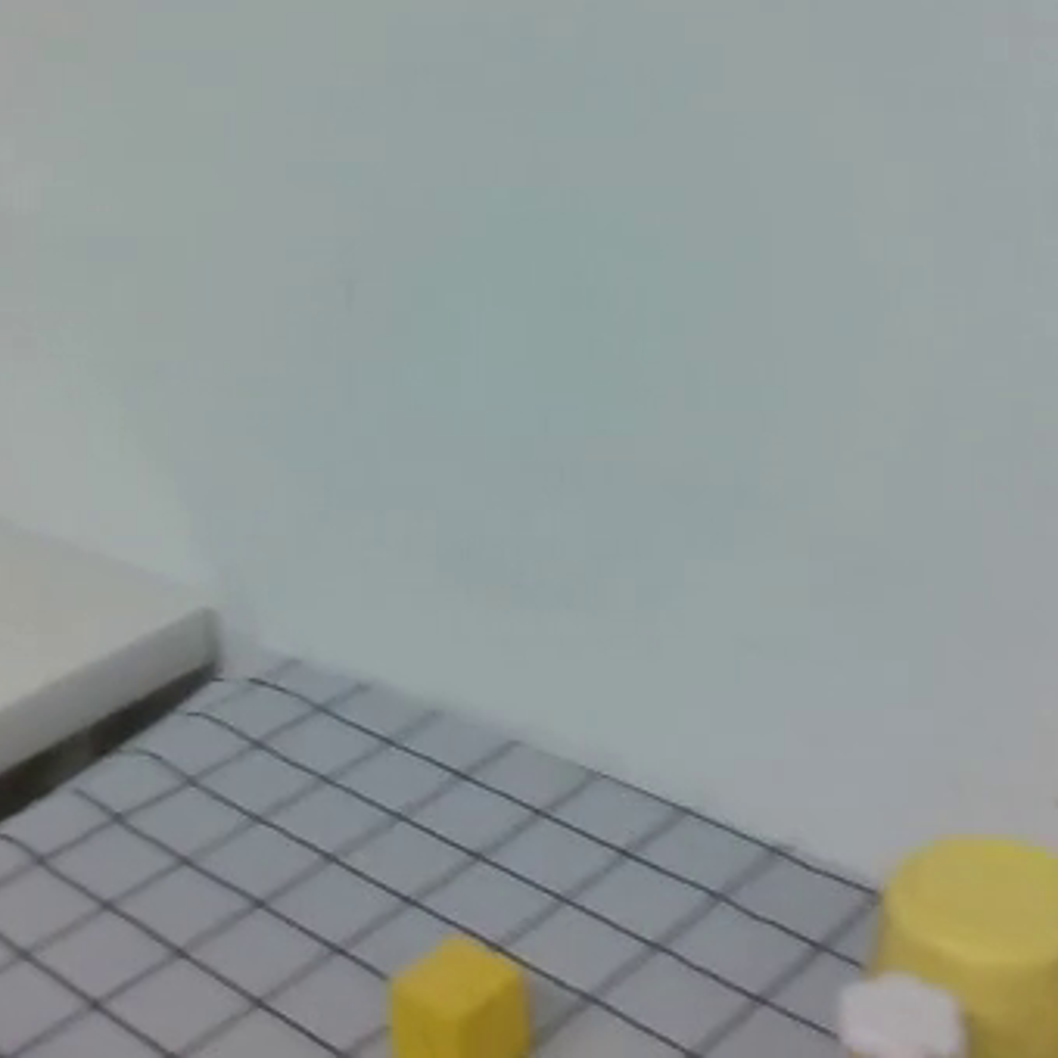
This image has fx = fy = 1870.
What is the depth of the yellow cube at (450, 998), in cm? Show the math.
Real size ≈ 4.3 cm
Edge pixels: (390, 998), (524, 998)
Size in pixels = 524 - 390 = 134 px
Distance = focal length × real size / size in pixels = 1870 × 4.3 / 134 = 60.0 cm
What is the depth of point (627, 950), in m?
0.681
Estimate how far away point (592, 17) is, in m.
0.666
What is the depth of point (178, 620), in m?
0.895
